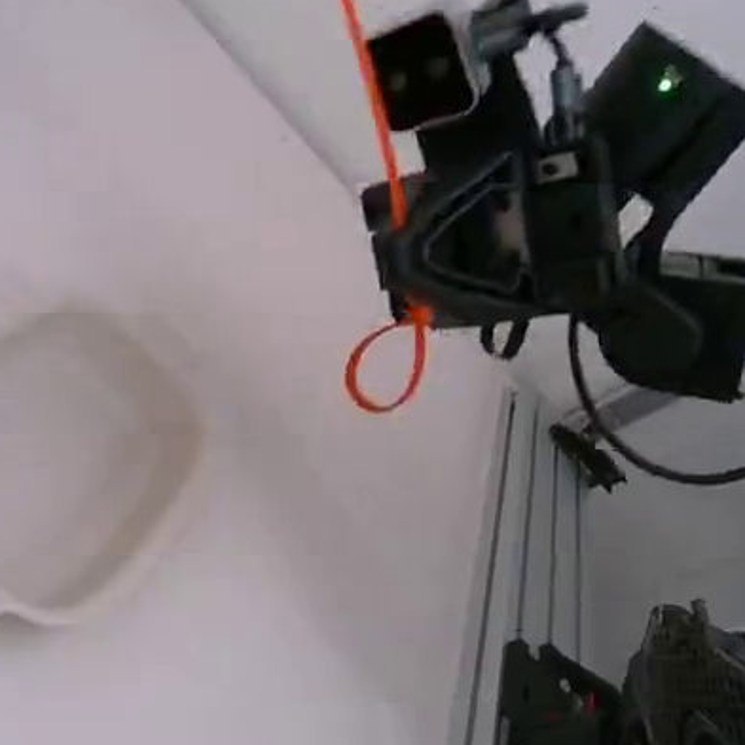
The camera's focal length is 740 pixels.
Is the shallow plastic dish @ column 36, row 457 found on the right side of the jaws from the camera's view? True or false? False.
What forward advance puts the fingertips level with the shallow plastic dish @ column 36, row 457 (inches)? 11.2 in.
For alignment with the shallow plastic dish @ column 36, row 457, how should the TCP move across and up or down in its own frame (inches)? Left 5.4 in, down 5.9 in.
